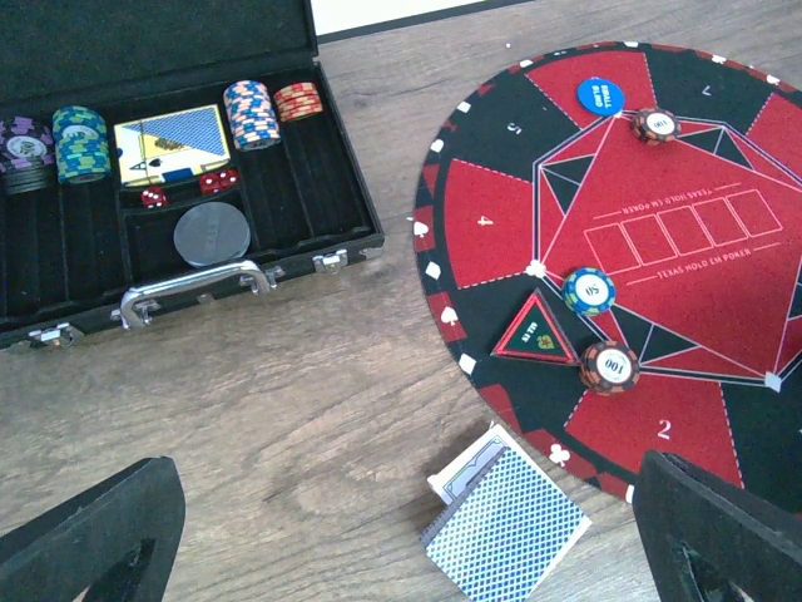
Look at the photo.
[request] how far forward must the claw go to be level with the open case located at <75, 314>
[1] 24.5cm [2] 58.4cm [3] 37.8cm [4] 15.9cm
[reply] 1
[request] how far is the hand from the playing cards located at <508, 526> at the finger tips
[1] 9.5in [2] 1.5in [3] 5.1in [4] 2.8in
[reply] 1
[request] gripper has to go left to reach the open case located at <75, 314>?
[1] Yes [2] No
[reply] 1
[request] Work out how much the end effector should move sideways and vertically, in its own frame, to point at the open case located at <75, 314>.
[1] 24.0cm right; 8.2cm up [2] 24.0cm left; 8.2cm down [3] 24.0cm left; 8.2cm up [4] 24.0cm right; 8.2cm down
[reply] 2
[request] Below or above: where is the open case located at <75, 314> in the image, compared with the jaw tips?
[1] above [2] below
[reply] 1
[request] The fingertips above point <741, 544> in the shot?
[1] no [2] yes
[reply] 2
